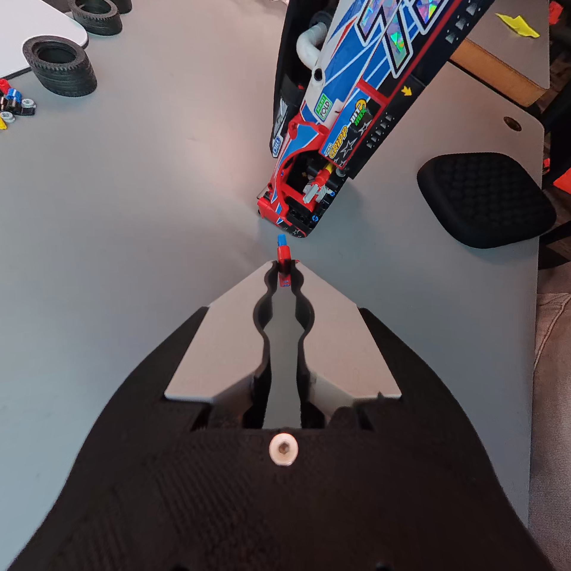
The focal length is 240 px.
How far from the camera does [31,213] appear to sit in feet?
0.544

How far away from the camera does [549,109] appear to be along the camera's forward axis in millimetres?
713

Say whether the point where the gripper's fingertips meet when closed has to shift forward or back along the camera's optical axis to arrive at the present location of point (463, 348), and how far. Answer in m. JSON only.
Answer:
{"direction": "forward", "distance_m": 0.060}

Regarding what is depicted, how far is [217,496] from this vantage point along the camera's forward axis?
0.143 ft

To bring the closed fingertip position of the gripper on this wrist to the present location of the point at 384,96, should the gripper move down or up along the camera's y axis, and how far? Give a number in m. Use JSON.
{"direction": "up", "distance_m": 0.073}

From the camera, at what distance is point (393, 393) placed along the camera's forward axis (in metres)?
0.065

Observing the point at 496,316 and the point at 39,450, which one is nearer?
the point at 39,450

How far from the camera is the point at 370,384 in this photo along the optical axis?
0.221 feet

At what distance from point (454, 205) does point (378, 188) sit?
83 millimetres

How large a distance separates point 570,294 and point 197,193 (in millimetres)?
376

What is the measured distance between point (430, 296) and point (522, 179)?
0.241 metres

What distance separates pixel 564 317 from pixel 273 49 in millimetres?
455

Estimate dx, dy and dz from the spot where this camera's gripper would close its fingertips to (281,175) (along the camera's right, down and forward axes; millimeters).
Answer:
(-3, -61, 12)

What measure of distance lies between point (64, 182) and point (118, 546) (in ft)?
0.762

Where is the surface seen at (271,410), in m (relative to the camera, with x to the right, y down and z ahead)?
(-0.009, 0.082, 0.157)

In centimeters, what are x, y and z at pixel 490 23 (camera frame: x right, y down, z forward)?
(41.9, -53.5, 48.9)

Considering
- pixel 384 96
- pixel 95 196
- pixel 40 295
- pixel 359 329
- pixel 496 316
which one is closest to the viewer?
pixel 359 329

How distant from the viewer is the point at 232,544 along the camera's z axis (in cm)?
3.9

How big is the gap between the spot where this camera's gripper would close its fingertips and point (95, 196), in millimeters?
157

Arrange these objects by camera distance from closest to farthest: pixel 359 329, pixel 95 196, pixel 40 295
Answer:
pixel 359 329 < pixel 40 295 < pixel 95 196

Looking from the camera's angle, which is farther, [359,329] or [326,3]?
[326,3]

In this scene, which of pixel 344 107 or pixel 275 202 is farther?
pixel 275 202

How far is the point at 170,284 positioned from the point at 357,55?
6.51 inches

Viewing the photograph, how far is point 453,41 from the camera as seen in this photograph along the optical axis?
93 mm

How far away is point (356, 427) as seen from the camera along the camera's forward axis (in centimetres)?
5.8

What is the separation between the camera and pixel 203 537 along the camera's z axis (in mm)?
39

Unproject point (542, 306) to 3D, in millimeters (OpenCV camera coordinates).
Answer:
(277, 23, 259)
